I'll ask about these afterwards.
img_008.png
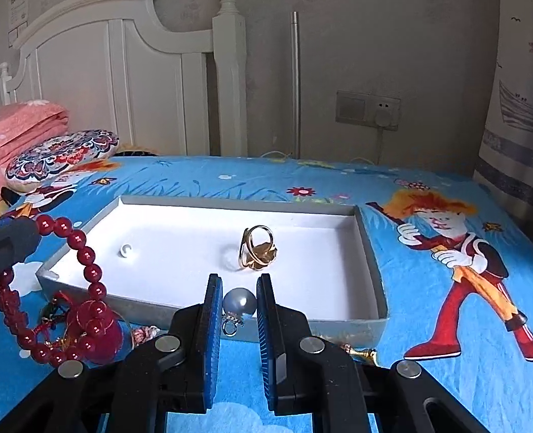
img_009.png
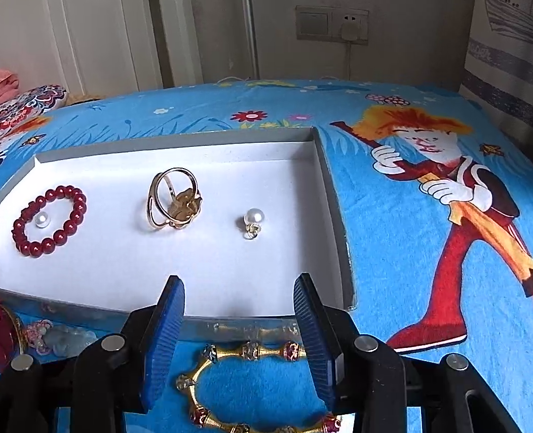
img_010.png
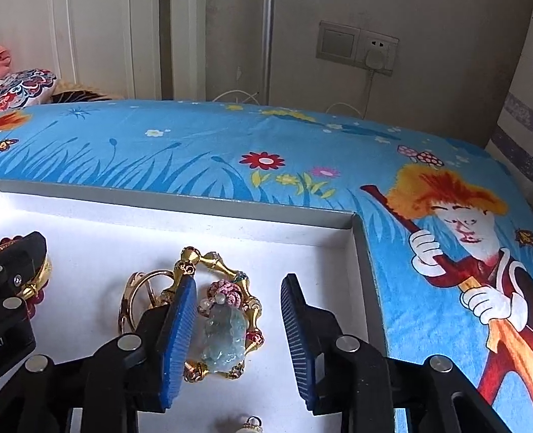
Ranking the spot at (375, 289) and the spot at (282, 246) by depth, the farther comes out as the spot at (282, 246).
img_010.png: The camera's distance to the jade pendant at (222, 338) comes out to 5.2 inches.
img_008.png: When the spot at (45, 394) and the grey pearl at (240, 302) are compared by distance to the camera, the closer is the spot at (45, 394).
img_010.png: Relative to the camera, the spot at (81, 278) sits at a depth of 6.6 inches.
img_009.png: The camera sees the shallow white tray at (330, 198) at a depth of 7.6 inches.
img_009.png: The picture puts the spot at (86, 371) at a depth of 2.4 inches.
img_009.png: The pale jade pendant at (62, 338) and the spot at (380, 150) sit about 11.7 inches from each other.
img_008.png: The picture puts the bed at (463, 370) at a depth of 7.1 inches.
